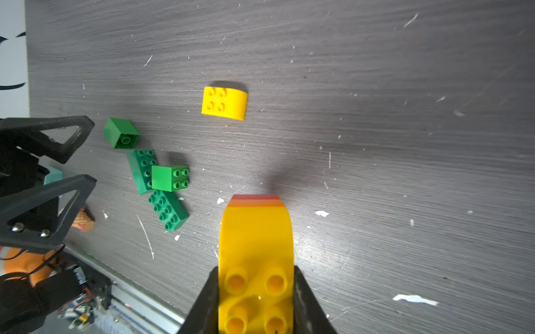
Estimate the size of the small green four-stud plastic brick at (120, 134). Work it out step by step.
True size ≈ 4.8 cm
Edges: (119, 148), (123, 118)
Size in the image = √((123 - 119)² + (148 - 118)²) = 30 px
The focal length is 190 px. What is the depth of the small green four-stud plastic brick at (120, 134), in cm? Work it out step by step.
Depth = focal length · true size / size in the image = 190 · 4.8 / 30 = 30.4 cm
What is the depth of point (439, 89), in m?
0.16
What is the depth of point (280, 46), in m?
0.22
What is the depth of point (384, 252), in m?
0.19
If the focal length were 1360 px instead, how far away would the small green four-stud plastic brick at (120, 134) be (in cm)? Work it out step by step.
Depth = focal length · true size / size in the image = 1360 · 4.8 / 30 = 217.6 cm
